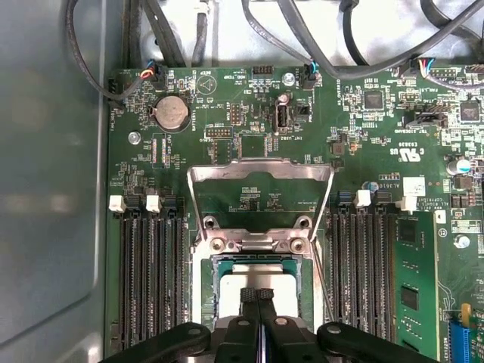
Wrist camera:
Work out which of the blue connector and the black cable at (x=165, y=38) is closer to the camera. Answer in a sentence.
Of the black cable at (x=165, y=38) and the blue connector, the one nearer the lens is the blue connector.
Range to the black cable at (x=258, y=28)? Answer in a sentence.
The black cable at (x=258, y=28) lies at roughly 135 mm from the camera.
